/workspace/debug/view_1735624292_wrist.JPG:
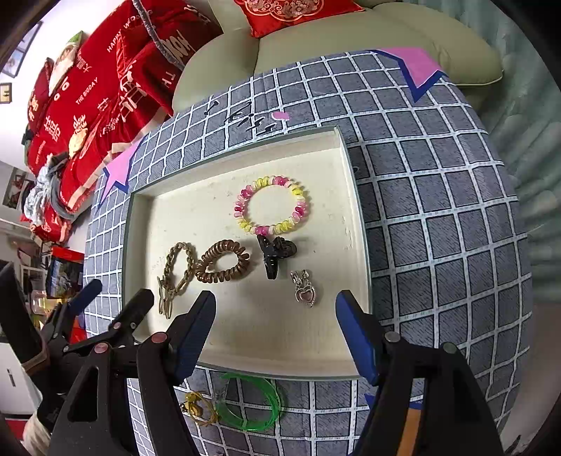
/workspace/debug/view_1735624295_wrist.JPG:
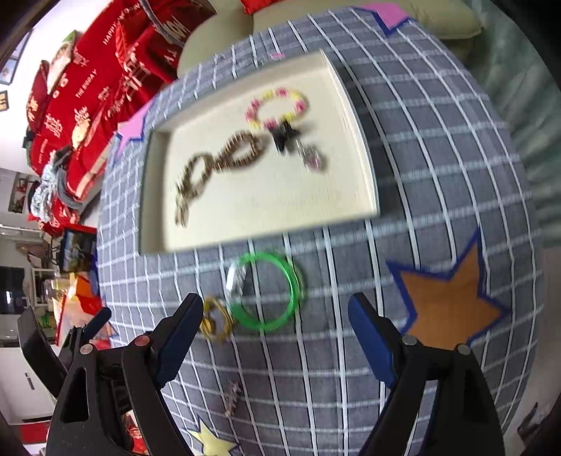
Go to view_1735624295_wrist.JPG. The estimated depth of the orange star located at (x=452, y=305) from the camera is 13.9 centimetres.
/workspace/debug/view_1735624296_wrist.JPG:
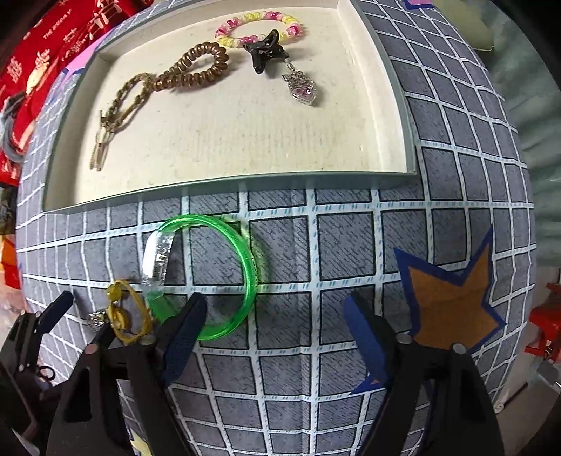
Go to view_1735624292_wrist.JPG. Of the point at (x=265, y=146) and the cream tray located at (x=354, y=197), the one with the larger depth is the point at (x=265, y=146).
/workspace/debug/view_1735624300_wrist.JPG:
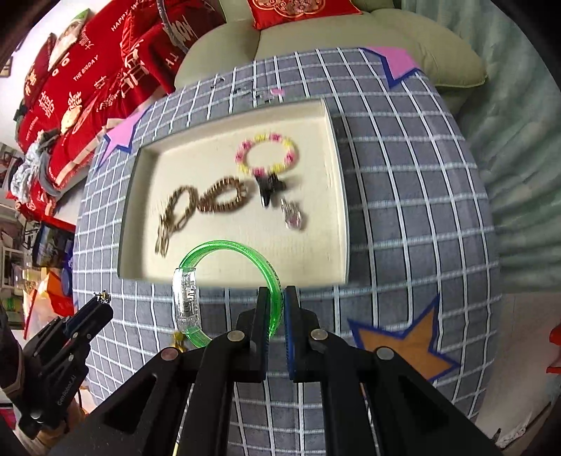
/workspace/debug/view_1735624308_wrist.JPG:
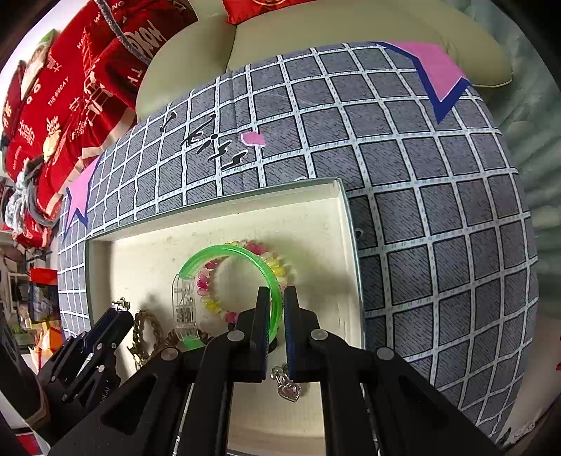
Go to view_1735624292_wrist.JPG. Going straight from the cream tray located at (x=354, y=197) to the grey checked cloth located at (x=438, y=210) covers 8.9 centimetres.
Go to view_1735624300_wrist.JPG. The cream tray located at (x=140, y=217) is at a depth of 28.1 centimetres.
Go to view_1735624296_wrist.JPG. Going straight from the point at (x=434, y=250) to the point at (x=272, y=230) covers 10.0 centimetres.
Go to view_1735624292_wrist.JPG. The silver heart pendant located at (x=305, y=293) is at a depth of 18.1 centimetres.
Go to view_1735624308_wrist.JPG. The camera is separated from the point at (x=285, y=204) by 15.5 centimetres.
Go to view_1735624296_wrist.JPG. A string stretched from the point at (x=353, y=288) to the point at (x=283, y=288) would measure 3.8 centimetres.
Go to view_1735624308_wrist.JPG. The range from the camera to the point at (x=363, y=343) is 10.2 centimetres.
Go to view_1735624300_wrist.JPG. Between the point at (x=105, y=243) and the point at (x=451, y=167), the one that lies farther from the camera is the point at (x=105, y=243).
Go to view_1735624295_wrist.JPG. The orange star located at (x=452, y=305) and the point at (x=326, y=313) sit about 12.3 centimetres from each other.
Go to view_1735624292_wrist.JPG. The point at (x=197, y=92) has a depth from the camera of 42.5 centimetres.
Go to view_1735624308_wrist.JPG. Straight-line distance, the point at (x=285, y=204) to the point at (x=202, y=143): 10.9 centimetres.
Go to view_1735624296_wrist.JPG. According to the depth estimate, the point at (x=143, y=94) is 12.0 centimetres from the camera.
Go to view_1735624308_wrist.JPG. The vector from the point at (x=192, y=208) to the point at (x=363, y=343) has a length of 14.1 centimetres.
